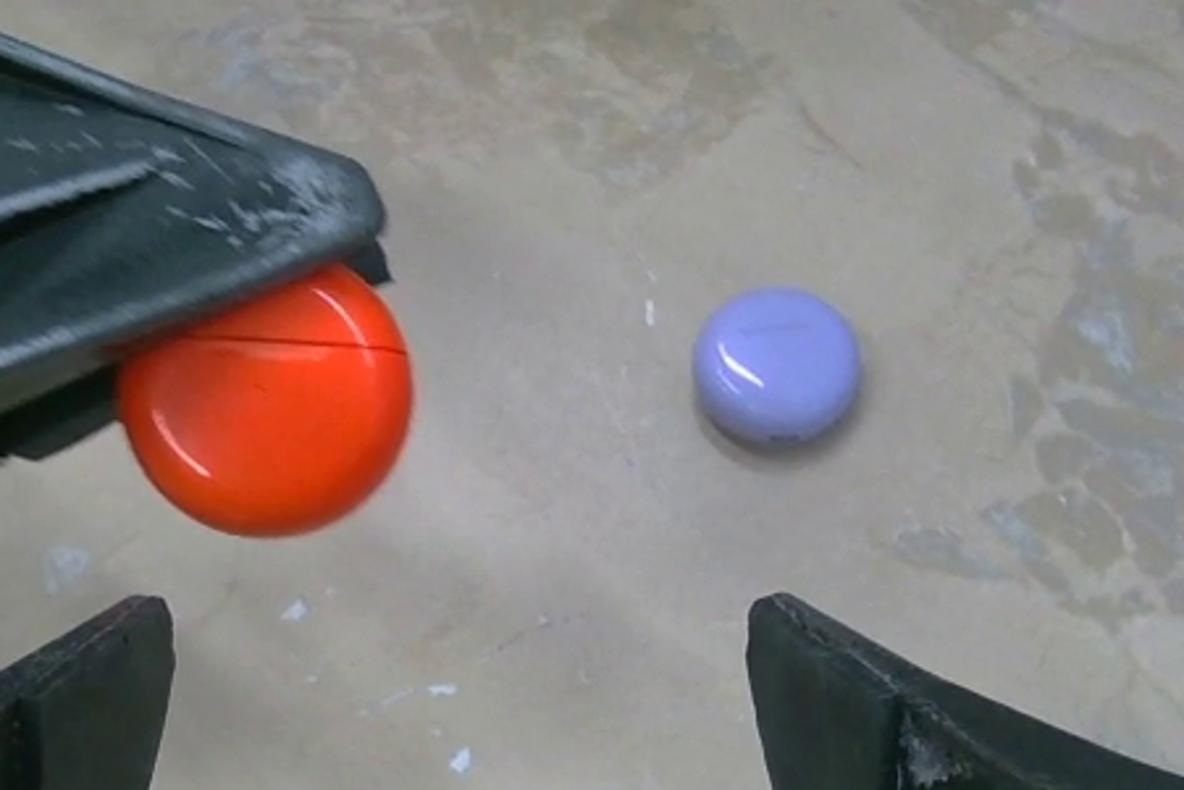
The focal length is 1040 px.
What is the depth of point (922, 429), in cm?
31.4
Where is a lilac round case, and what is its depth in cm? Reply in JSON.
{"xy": [778, 363], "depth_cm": 30.7}
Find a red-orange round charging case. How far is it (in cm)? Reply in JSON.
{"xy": [266, 415], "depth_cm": 16.5}
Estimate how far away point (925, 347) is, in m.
0.32
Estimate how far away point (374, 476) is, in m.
0.17
